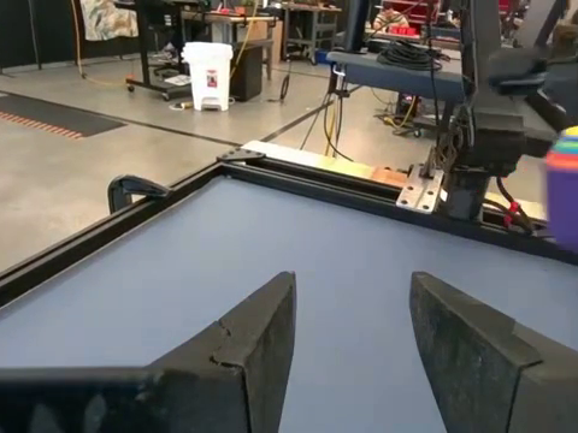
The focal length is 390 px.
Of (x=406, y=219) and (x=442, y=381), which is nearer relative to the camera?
(x=442, y=381)

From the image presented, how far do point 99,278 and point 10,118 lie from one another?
3.84m

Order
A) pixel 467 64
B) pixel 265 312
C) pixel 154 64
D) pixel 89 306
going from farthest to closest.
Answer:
pixel 154 64, pixel 467 64, pixel 89 306, pixel 265 312

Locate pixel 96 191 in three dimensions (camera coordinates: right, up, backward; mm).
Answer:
(-1139, 147, -2407)

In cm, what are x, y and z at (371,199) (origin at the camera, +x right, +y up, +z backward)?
(11.7, 2.5, -54.4)

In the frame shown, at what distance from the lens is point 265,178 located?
59.7cm

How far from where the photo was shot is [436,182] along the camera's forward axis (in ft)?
1.92

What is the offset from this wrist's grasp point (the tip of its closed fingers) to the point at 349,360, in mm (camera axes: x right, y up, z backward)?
(32, -99, -210)

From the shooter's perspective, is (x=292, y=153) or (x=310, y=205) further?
(x=292, y=153)

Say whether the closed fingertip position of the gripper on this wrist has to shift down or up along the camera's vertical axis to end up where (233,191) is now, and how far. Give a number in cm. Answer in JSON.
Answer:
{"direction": "up", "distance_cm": 5.6}

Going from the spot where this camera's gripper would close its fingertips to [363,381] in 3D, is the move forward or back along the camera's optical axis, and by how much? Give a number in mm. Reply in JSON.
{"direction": "forward", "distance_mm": 192}

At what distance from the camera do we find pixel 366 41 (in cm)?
97.5

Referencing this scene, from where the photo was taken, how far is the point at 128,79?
4.55 metres

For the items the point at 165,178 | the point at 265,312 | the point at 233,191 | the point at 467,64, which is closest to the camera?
the point at 265,312

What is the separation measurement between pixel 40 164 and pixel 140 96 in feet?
5.92

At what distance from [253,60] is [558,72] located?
448.5cm

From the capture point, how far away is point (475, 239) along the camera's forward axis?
1.617ft

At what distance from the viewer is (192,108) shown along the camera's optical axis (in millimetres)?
3990

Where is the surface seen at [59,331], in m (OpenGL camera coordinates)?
(-0.191, -0.096, -0.337)

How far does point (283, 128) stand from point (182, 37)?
1861mm

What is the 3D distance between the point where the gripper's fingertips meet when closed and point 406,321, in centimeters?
27.8

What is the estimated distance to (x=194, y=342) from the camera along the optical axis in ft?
0.22

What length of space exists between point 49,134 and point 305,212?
3301 mm

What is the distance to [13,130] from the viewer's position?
3.21 meters

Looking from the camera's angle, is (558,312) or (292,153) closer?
(558,312)

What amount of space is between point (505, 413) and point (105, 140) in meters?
3.46

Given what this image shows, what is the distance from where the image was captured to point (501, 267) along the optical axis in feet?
1.45
